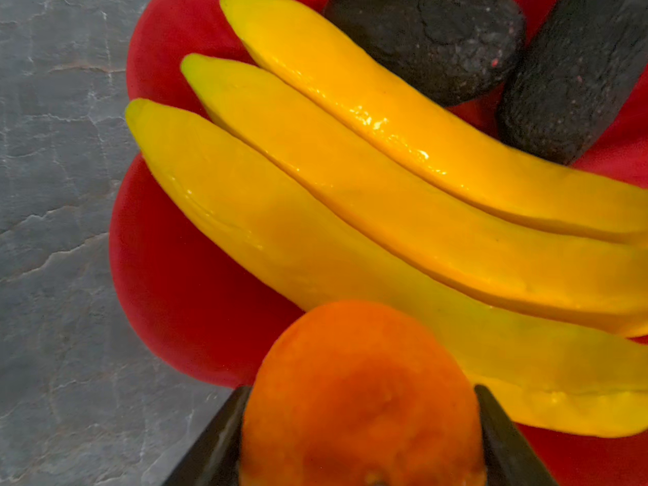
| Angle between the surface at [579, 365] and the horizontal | 48° |
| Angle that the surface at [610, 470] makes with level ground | 31° |
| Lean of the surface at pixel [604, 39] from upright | 62° |
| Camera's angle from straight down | 9° |
